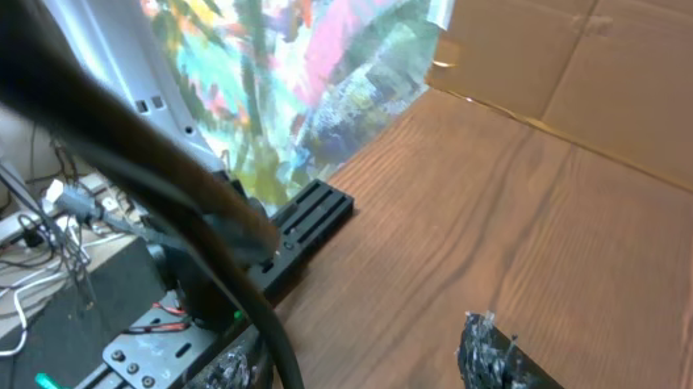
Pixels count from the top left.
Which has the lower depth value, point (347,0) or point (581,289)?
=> Point (581,289).
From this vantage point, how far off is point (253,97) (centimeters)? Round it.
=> 116cm.
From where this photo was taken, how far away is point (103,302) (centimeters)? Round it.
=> The depth is 137cm.
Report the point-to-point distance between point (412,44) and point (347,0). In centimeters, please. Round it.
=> roughly 16cm
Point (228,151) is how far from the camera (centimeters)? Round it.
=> Depth: 137cm.
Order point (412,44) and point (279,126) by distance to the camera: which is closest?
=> Point (412,44) is closer.
